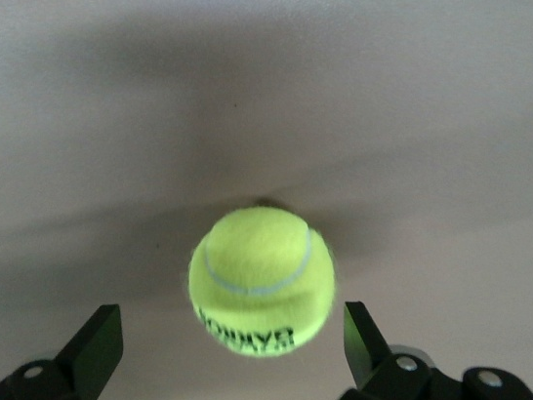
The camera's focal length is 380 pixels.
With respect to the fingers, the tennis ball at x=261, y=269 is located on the right.
